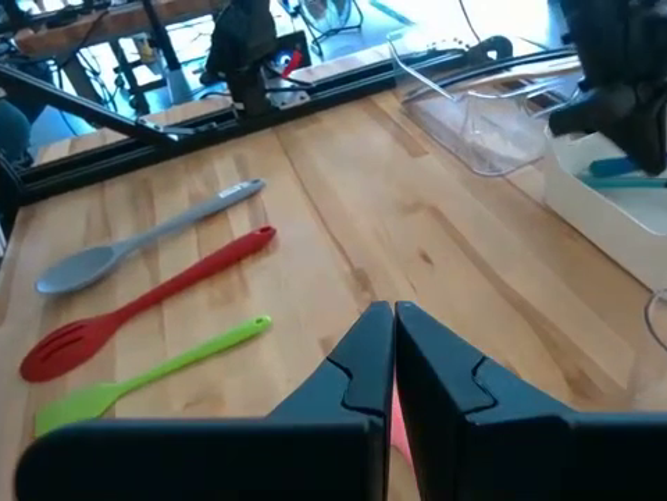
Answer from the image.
Estimate the distance between the camera and the spot at x=239, y=205. Give it in cm.
=> 56.9 centimeters or so.
How far is the spot at x=264, y=323 located from the spot at x=509, y=102? Give it in cm.
=> About 47.3 centimeters apart.
The spot at x=156, y=148 or the spot at x=649, y=288: which one is nearer the camera?
=> It's the spot at x=649, y=288.
For the log: distance between the spot at x=239, y=205 and the spot at x=7, y=390? Give it in cm.
=> Looks like 29.4 centimeters.
